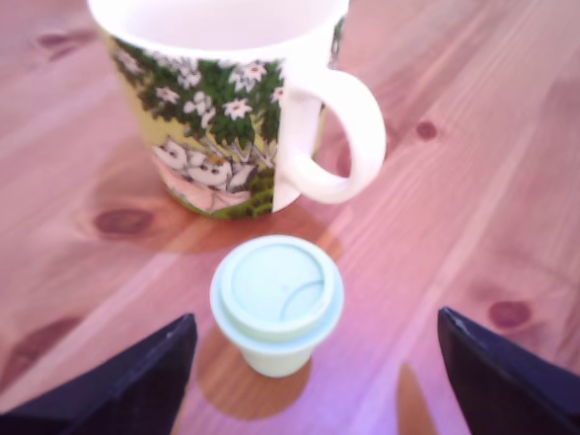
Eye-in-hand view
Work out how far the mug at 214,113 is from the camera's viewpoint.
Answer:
The mug at 214,113 sits 136 mm from the camera.
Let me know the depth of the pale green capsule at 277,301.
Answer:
From the lens, the pale green capsule at 277,301 is about 115 mm away.
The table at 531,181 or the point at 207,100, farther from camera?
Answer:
Comparing how far the table at 531,181 and the point at 207,100 are from the camera, the farther is the table at 531,181.
